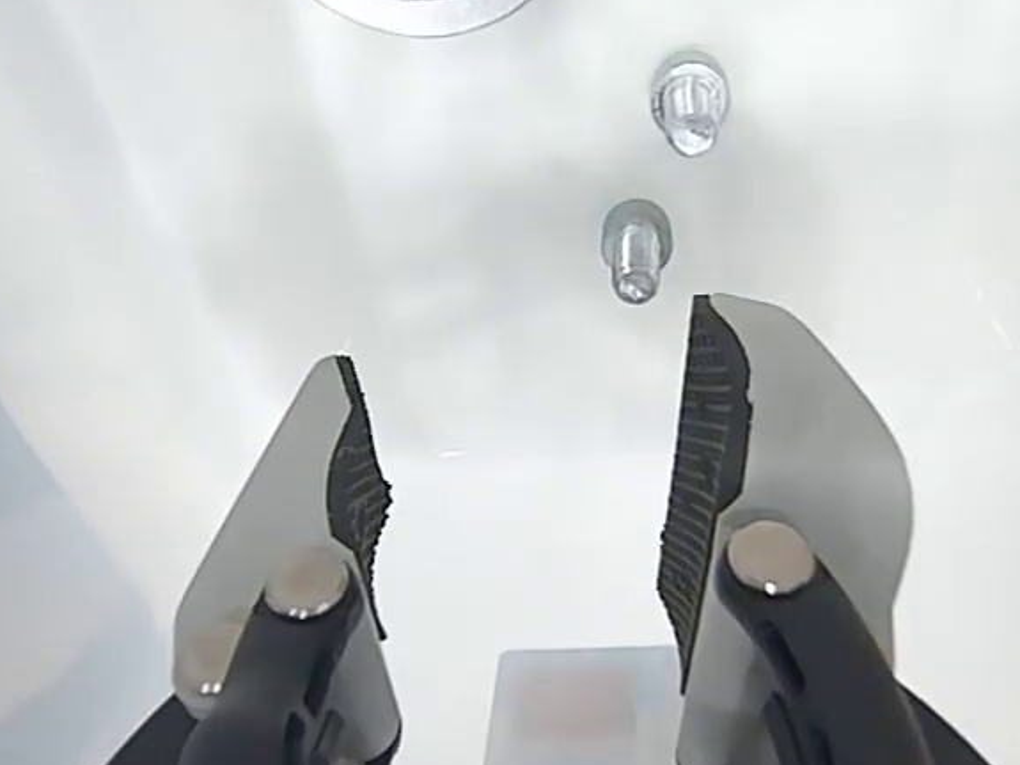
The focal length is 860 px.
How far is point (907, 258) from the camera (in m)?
0.156
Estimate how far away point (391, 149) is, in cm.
14.8
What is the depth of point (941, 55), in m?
0.133
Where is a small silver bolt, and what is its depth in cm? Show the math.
Position in the image: (687, 84)
Edges: (690, 50), (690, 157)
Span in pixels = 157 - 50 = 107 px
Physical span ≈ 1.7 cm
Distance from the camera = focal length * physical span / span in pixels = 860 * 1.7 / 107 = 13.7 cm
